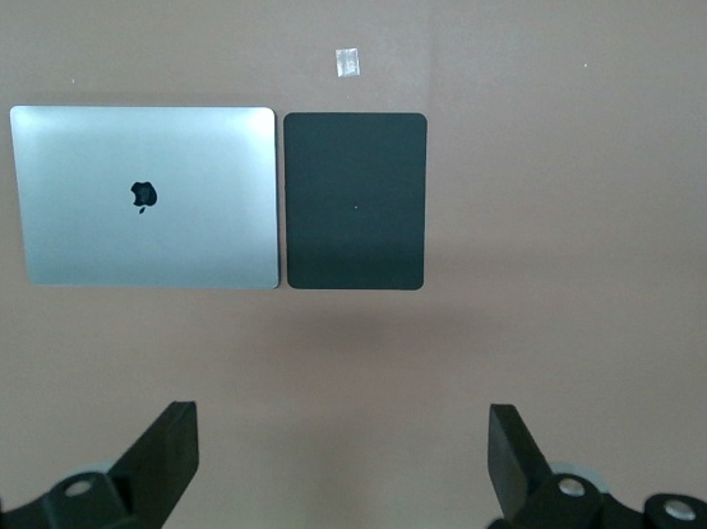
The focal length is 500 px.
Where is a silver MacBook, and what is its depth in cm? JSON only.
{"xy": [148, 196], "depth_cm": 57.4}
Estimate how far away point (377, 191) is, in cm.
57.5
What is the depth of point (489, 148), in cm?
56.6
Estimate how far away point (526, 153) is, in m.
0.57
